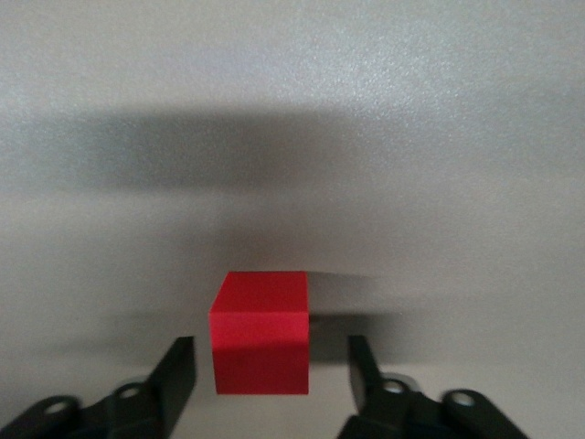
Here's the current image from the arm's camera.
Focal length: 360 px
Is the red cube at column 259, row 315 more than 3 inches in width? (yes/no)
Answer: no
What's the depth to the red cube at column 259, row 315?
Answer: 0.124 meters
